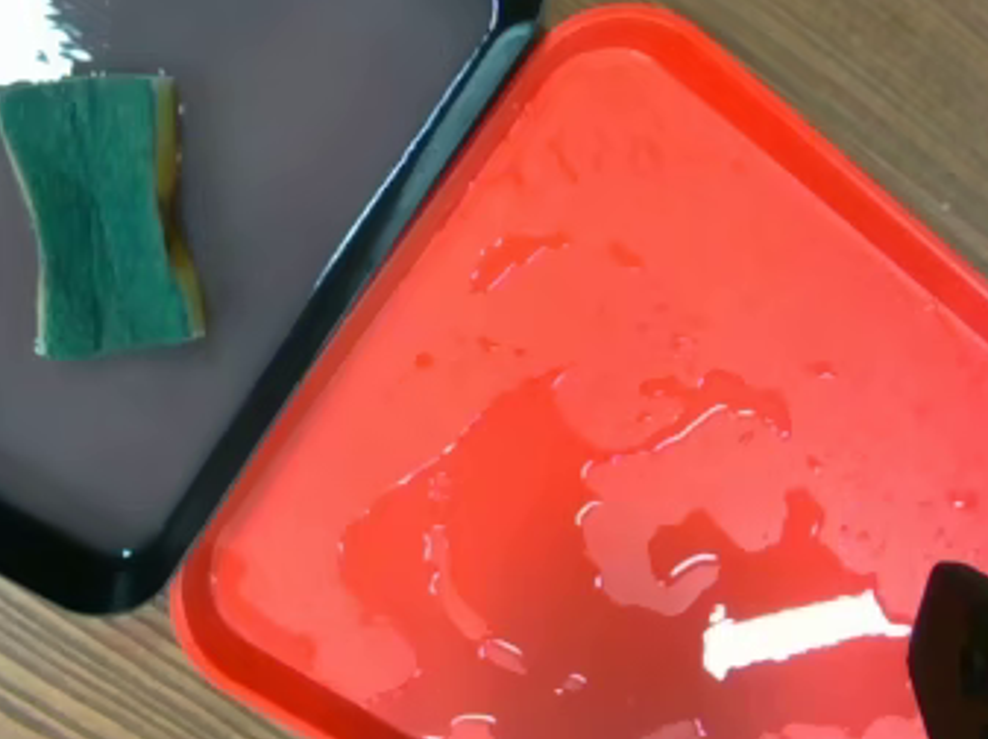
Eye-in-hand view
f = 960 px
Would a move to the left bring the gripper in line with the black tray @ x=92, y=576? Yep
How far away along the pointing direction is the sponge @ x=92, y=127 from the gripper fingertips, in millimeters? Approx. 223 millimeters
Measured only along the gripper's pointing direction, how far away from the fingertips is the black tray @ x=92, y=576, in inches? Approx. 7.2 inches
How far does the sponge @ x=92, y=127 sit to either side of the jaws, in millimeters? 112 millimeters left
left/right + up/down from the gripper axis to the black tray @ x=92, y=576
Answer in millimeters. 123 millimeters left, 169 millimeters down
